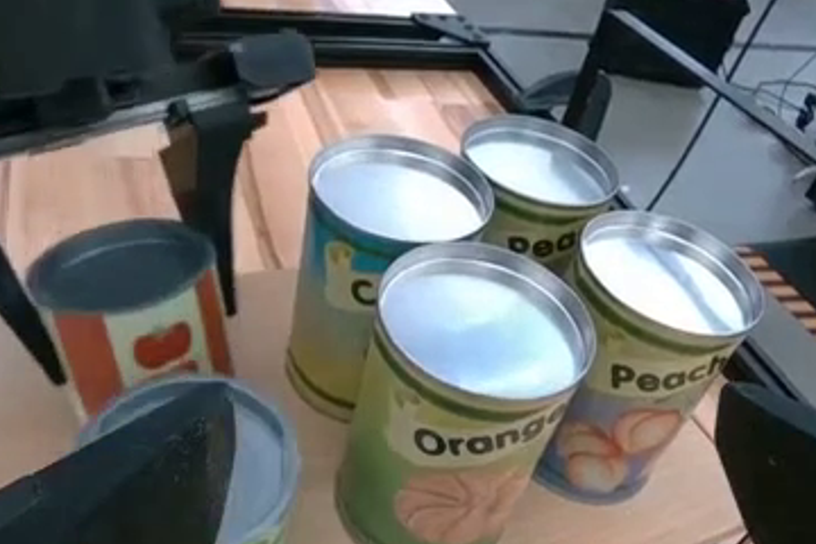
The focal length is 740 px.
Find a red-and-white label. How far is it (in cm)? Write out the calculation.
Pixel: (130, 323)
Endpoints: (69, 368), (224, 325)
Apparent span = √((224 - 69)² + (368 - 325)²) = 161 px
True span ≈ 5.3 cm
Distance = focal length × true span / apparent span = 740 × 5.3 / 161 = 24.4 cm
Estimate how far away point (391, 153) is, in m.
0.286
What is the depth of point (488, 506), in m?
0.242
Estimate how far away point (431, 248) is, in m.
0.239
